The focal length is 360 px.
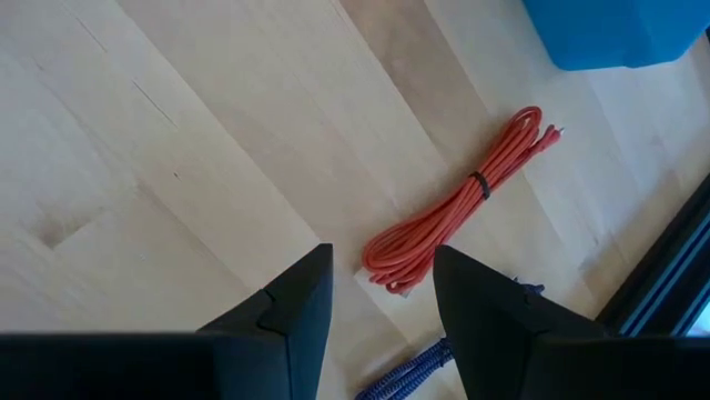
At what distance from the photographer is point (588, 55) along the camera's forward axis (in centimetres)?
23.3

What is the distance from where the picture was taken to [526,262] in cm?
26.9

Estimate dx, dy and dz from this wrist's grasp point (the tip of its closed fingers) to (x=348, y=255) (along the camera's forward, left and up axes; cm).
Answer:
(10.6, 1.3, -1.5)

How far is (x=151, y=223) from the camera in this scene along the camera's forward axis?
0.576ft

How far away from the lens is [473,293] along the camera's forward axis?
8.0cm

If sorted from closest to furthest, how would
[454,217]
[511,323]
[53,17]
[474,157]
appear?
[511,323] < [53,17] < [454,217] < [474,157]

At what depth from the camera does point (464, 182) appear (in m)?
0.23

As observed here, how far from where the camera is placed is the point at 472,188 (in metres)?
0.22

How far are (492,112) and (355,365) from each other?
0.19m

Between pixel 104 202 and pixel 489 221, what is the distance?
0.753ft

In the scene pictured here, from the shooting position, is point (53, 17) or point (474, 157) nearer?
point (53, 17)

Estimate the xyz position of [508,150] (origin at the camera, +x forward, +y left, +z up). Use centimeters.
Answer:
(23.4, -10.2, 3.1)

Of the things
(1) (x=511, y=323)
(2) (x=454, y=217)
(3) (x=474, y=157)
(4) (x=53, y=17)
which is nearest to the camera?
(1) (x=511, y=323)

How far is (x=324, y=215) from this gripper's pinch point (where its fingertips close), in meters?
0.10

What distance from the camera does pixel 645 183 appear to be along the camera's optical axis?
0.31m

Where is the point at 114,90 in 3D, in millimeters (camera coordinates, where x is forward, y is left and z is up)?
(165, 110, 50)

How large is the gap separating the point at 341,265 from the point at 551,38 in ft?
0.69

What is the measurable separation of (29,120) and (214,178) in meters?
0.08

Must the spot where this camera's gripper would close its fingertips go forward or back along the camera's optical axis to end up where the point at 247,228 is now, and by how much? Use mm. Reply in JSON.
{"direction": "forward", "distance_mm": 84}

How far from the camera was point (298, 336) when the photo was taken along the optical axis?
6.4 cm

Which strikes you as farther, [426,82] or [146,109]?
[426,82]

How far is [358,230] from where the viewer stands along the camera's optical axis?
0.22 m

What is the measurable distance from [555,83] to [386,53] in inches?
5.46

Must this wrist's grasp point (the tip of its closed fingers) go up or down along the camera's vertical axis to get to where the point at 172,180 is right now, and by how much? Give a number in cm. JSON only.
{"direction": "up", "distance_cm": 2.7}

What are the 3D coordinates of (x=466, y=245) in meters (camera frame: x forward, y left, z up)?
(0.246, -0.078, -0.032)

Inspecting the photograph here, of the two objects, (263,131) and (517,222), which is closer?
(263,131)

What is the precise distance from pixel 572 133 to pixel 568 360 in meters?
0.27
